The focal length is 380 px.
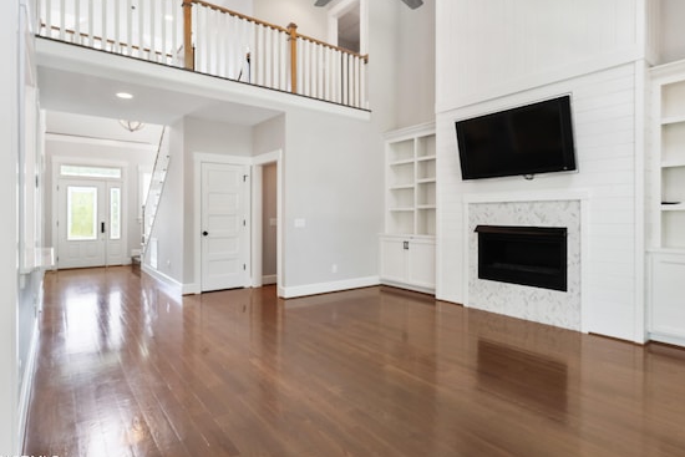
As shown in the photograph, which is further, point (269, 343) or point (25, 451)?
point (269, 343)

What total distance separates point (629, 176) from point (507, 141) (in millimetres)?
1275

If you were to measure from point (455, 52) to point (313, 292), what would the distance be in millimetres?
4003

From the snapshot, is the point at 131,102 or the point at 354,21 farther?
the point at 354,21

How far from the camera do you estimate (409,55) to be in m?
6.68

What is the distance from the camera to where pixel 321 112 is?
19.2 feet

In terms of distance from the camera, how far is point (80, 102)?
5.10m

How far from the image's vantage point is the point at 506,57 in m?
4.52

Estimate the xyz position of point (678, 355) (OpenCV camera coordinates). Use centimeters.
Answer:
(296, 112, 328)

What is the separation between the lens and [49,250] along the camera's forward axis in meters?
3.63

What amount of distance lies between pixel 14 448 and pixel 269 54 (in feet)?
16.9

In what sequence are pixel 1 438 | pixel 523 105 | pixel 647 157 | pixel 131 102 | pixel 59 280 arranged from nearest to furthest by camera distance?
pixel 1 438
pixel 647 157
pixel 523 105
pixel 131 102
pixel 59 280

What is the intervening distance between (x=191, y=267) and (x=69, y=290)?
86.3 inches

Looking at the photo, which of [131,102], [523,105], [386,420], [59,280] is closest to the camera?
[386,420]

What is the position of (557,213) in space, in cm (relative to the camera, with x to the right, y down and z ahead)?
(240, -17, 414)

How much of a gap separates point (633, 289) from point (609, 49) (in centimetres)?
239

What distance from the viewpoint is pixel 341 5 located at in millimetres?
7049

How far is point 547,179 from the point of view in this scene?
4.23 metres

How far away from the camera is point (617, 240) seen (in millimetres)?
3684

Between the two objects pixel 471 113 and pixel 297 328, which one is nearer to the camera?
pixel 297 328

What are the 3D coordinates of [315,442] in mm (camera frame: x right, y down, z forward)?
(-143, 1155, 2059)

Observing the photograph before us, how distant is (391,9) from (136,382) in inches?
273

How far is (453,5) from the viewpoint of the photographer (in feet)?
16.6
